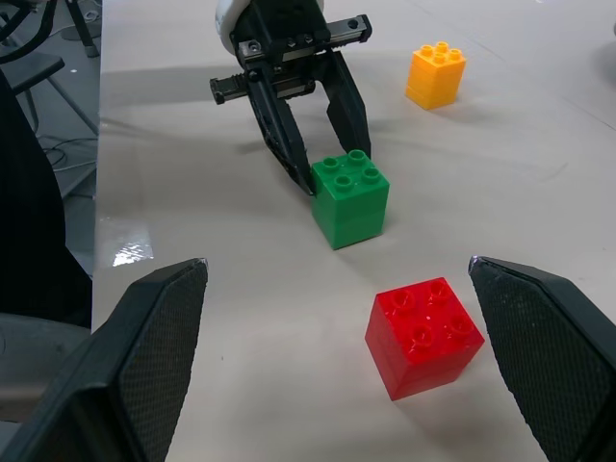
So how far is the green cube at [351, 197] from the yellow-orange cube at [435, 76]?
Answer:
The 3D distance between the green cube at [351, 197] and the yellow-orange cube at [435, 76] comes to 0.160 m.
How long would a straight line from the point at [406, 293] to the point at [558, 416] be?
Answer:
The vector from the point at [406, 293] to the point at [558, 416] has a length of 0.079 m.
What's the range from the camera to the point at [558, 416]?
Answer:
From the lens, the point at [558, 416] is about 0.067 m away.
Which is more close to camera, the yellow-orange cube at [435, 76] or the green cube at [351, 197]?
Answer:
Of the yellow-orange cube at [435, 76] and the green cube at [351, 197], the one in front from the camera's view is the green cube.
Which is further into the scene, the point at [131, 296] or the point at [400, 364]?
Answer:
Of the point at [131, 296] and the point at [400, 364], the one with the larger depth is the point at [400, 364].
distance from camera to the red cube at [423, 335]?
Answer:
Measured from the camera, the red cube at [423, 335] is 0.135 m away.
